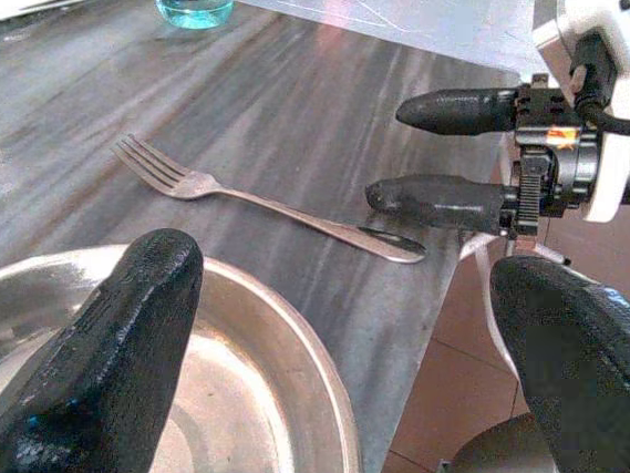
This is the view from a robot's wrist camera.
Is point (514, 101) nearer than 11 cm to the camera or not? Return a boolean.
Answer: false
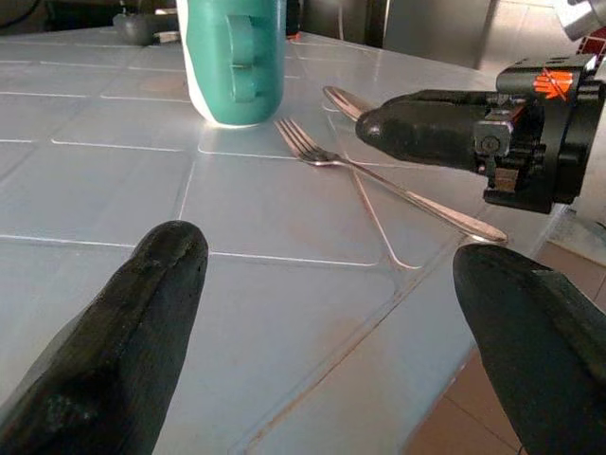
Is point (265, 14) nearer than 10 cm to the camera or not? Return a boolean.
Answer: false
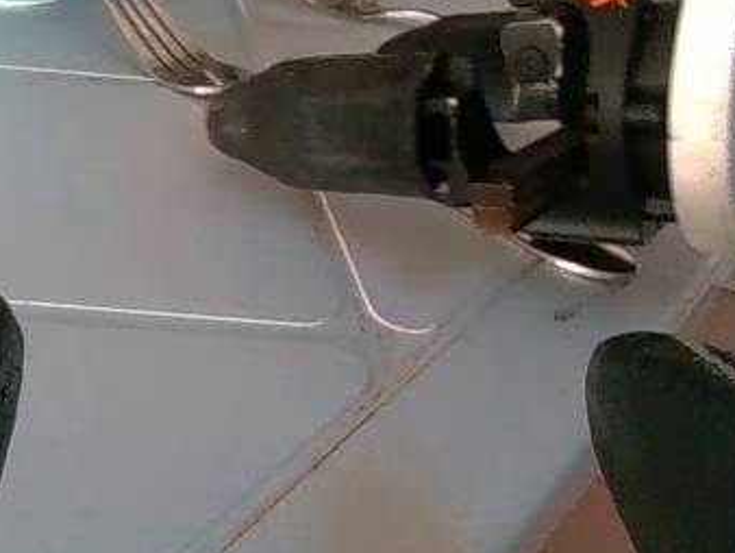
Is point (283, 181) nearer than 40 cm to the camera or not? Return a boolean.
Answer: true
